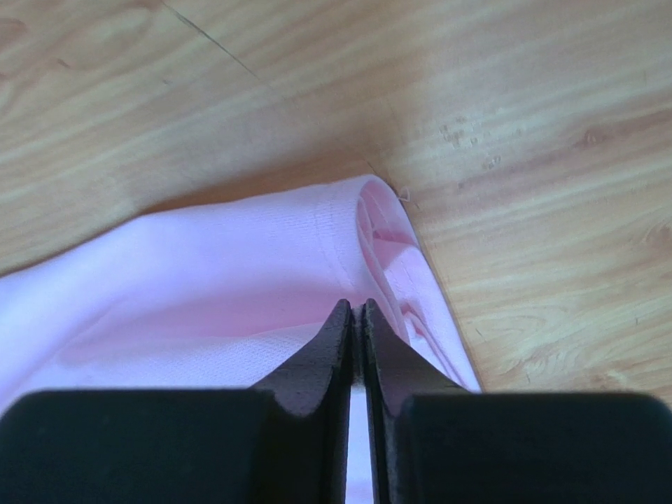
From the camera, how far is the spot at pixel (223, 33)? 17.3 cm.
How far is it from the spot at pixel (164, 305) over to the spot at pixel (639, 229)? 22.2 cm.
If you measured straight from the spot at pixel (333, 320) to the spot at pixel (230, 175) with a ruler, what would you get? 10.3 cm.
